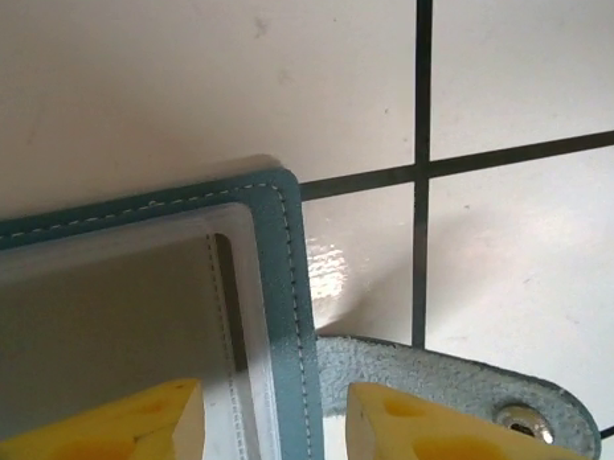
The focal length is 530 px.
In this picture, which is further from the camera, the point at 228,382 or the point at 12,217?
the point at 228,382

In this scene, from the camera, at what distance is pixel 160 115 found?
91 millimetres

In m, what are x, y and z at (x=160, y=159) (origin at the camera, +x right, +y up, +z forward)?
(-0.027, 0.013, 0.094)

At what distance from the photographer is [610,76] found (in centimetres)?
13.3

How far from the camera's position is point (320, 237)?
0.11m

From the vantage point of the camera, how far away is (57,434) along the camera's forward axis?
6.9cm

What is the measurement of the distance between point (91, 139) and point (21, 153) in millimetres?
12

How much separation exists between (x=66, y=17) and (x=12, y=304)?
5.0 centimetres

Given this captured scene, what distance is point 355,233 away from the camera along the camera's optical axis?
0.381 ft

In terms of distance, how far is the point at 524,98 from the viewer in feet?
0.41

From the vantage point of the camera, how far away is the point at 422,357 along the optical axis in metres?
0.11

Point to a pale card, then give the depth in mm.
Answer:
(45,317), 91 mm

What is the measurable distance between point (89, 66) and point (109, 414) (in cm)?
5.6

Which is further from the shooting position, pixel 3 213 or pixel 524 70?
pixel 524 70

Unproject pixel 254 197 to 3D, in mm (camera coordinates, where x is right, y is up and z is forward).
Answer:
(-10, 6, 101)

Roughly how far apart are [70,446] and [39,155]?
47mm

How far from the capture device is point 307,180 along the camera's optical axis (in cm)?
10.7

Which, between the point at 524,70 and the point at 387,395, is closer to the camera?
the point at 387,395
